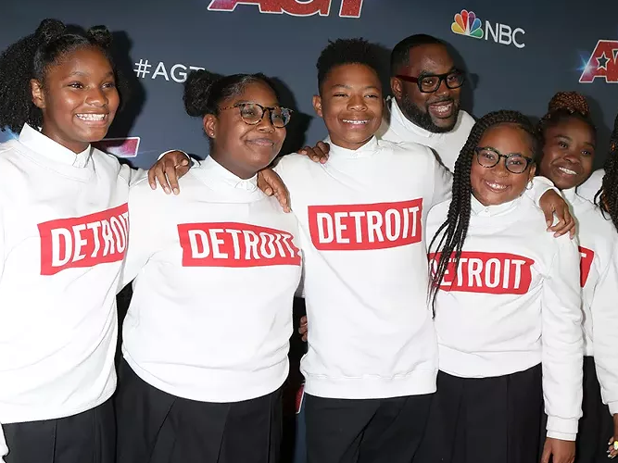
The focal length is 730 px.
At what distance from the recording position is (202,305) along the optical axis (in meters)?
1.84

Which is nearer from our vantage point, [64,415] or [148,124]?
[64,415]

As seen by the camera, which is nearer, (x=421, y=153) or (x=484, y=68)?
(x=421, y=153)

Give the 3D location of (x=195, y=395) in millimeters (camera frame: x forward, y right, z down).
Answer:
(1836, -286, 414)

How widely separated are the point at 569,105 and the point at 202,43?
4.33ft

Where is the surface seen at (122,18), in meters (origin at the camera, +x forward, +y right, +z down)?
(2.59, -0.66, -0.75)

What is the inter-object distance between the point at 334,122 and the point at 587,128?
2.73 feet

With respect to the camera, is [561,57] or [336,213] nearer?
[336,213]

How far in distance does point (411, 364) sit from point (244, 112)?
833 mm

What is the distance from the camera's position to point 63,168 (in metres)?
1.75

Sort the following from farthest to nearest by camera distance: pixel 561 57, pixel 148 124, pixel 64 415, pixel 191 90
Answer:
pixel 561 57 → pixel 148 124 → pixel 191 90 → pixel 64 415

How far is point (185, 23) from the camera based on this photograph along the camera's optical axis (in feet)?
8.74

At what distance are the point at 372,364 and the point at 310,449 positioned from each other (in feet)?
1.14

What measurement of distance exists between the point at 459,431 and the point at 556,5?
203 cm

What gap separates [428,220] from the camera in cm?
219

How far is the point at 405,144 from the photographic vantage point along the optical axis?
2.17m

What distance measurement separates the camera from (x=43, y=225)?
1644 millimetres

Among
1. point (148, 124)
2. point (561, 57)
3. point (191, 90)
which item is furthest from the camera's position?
point (561, 57)

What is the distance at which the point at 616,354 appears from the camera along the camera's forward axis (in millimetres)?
2129

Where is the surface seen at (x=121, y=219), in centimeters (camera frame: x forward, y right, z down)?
(187, -48, -3)

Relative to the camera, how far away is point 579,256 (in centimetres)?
202

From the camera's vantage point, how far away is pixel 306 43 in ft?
9.24

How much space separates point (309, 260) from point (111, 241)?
55 centimetres
